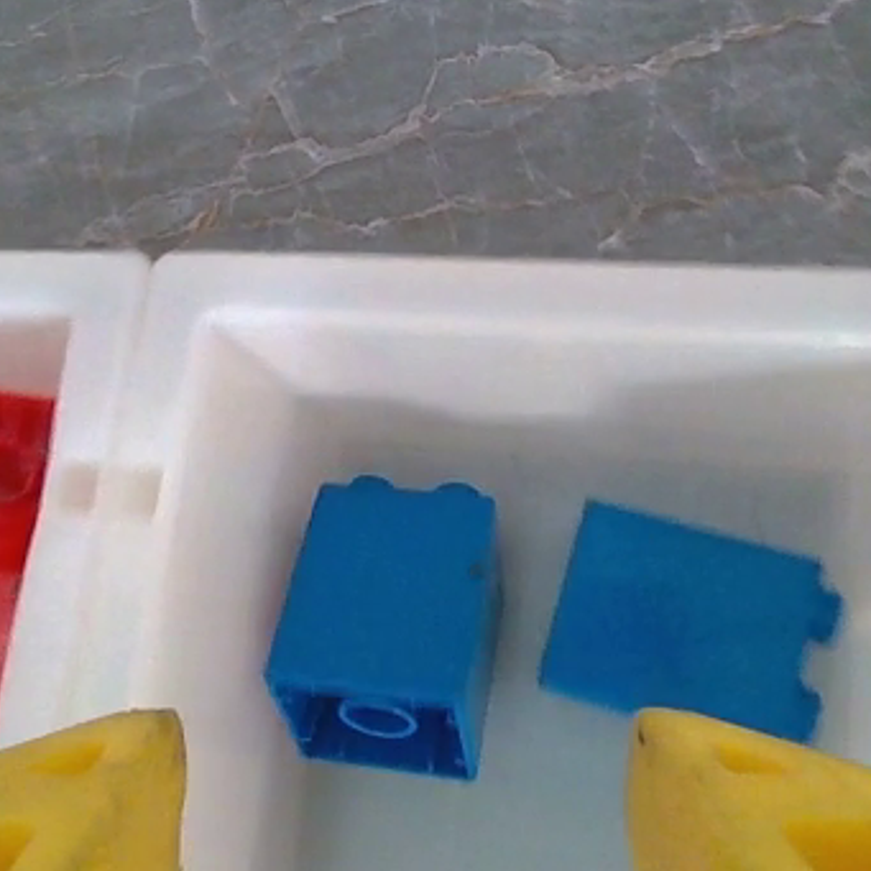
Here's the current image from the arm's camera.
1. If the picture stays fixed, which way must the frame move to put the blue lego @ (685, 619) in the centre, left or right?
right
2. If the robot turns its camera a little to the right, does the blue lego @ (685, 619) move toward the middle of the view?
yes
